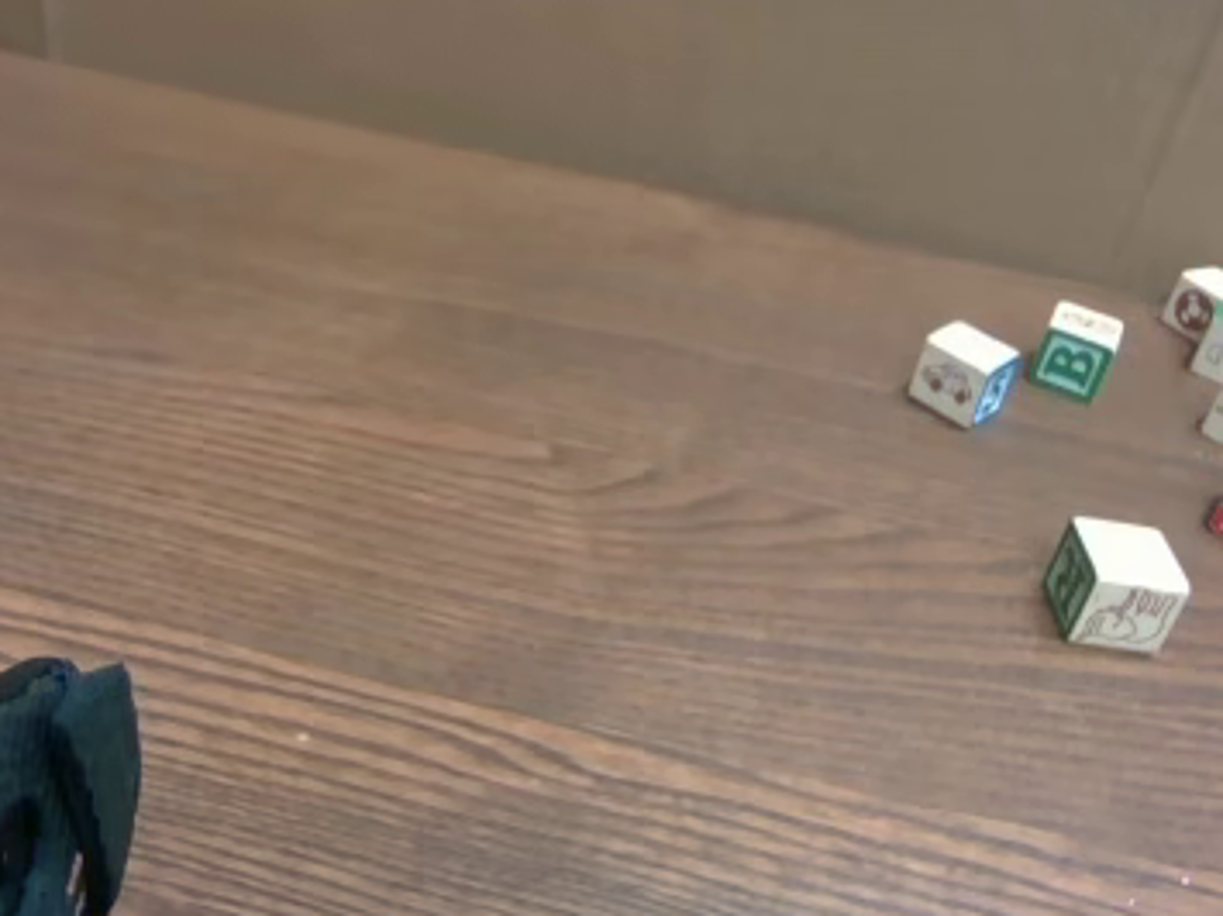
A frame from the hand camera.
Planning a pinch grasp: is the letter cube at (969, 363) narrower than the 1.7 centimetres finger gap? Reply YES or NO.
NO
Let me know the depth of the letter cube at (969, 363). Measure in cm.
44.7 centimetres
